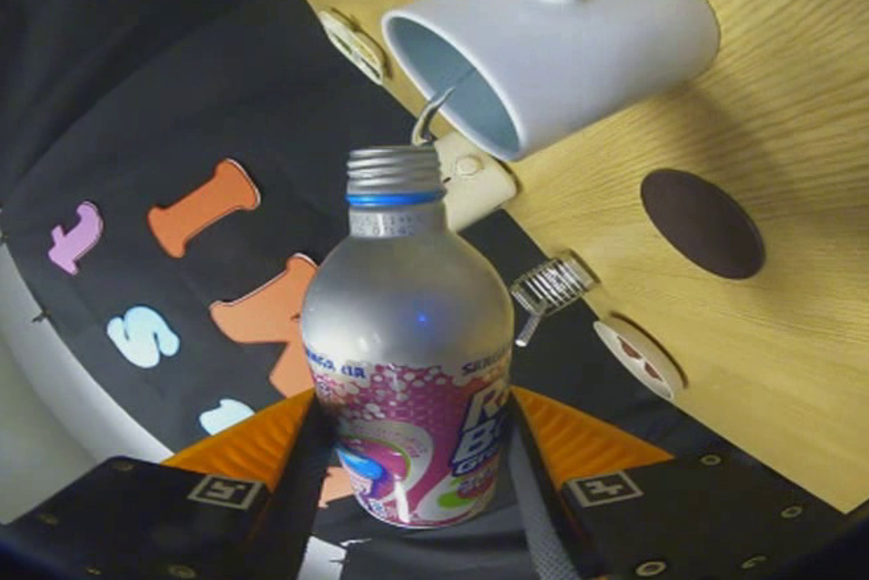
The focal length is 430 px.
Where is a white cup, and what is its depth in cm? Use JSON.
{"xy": [571, 29], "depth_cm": 9.9}
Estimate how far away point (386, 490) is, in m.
0.119
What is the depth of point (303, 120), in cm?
75.3
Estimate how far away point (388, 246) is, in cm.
10.9
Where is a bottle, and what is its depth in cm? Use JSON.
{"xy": [407, 316], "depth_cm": 10.1}
